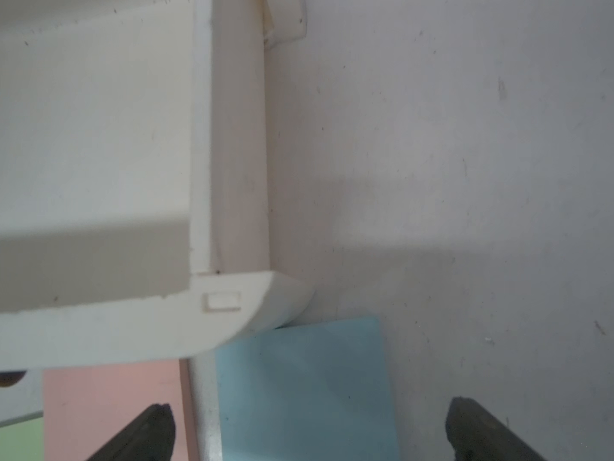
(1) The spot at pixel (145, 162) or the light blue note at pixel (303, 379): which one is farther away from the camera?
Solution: The spot at pixel (145, 162)
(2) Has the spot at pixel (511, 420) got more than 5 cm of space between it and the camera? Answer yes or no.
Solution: Yes
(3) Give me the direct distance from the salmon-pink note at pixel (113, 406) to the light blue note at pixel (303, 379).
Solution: About 9.6 cm
